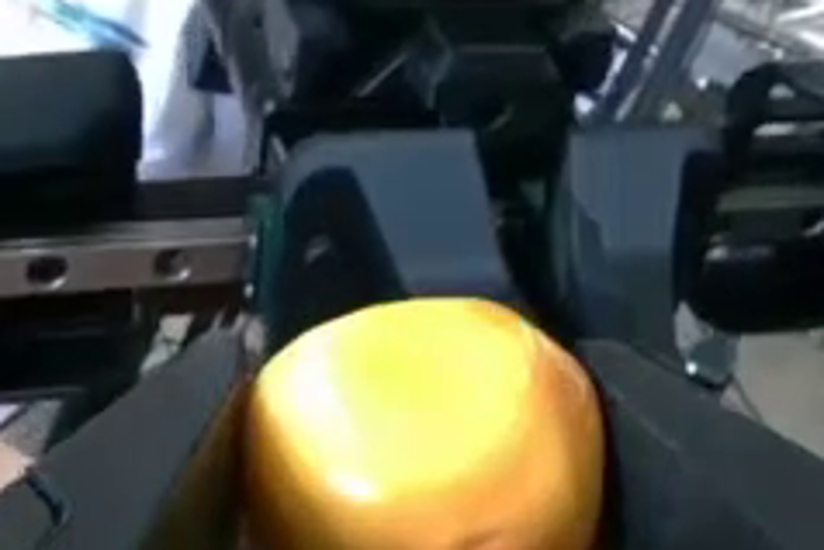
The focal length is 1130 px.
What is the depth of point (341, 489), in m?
0.085
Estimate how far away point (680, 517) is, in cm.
8.0
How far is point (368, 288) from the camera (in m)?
0.173
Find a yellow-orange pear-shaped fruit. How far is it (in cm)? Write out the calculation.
Location: (424, 423)
Edge pixels: (247, 477), (600, 477)
Size in pixels = 600 − 247 = 353 px
Real size ≈ 2.8 cm
Depth = focal length × real size ÷ size in pixels = 1130 × 2.8 ÷ 353 = 9.0 cm
